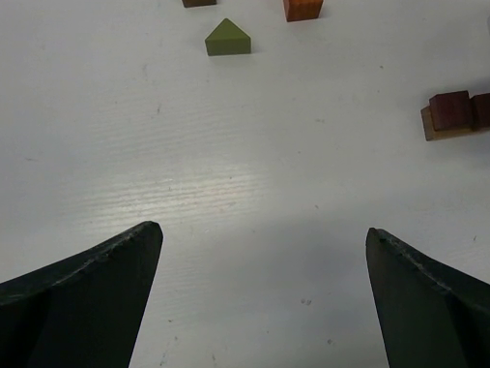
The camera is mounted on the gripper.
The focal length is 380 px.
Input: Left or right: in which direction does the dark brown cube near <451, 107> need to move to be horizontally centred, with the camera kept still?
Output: left
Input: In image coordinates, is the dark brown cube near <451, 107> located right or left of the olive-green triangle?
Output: right
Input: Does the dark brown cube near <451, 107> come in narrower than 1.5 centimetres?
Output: No.
